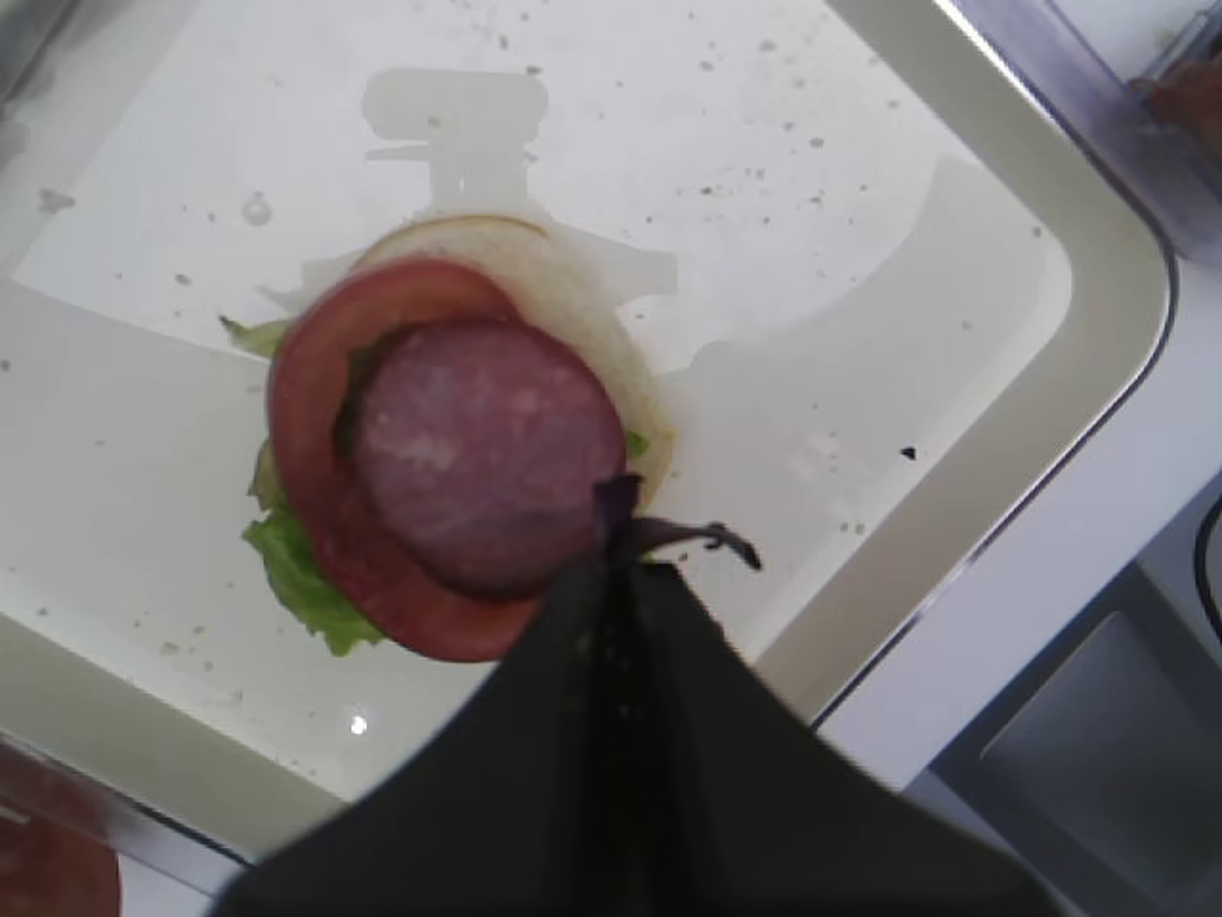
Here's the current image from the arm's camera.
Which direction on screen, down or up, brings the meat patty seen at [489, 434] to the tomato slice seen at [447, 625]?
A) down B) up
A
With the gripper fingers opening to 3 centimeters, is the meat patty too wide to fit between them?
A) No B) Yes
B
